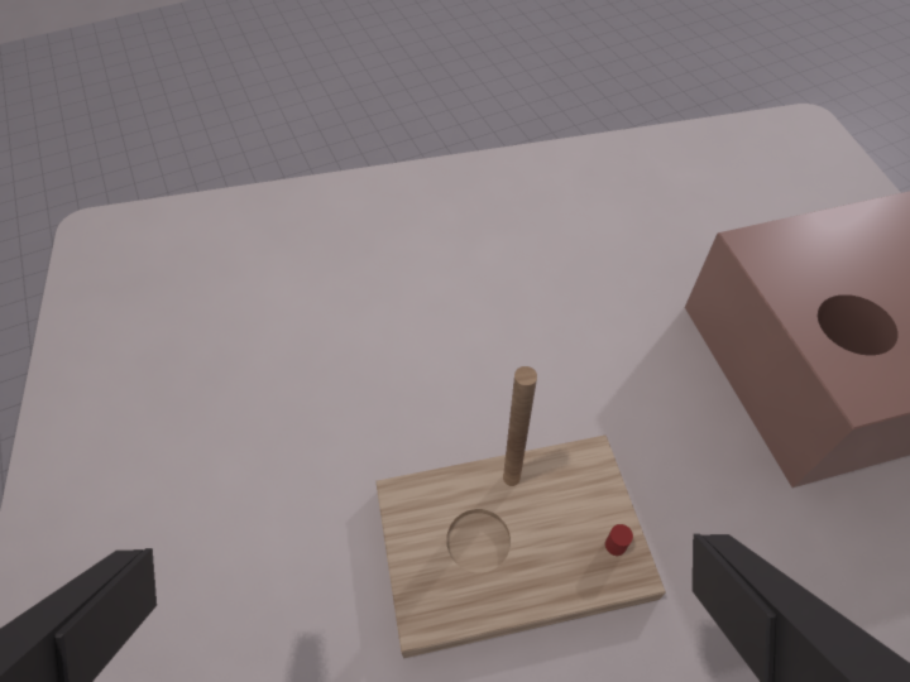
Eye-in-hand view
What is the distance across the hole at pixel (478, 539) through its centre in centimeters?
around 2 cm

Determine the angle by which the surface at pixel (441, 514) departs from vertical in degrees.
around 90 deg

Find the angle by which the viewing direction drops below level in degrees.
around 55 deg

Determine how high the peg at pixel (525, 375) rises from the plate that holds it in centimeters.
around 7 cm

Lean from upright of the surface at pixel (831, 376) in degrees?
around 90 deg

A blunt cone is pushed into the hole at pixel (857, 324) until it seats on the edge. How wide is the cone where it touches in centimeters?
around 3 cm

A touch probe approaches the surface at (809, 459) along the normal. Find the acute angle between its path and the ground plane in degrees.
around 0 deg

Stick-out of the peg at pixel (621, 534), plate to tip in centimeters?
around 1 cm

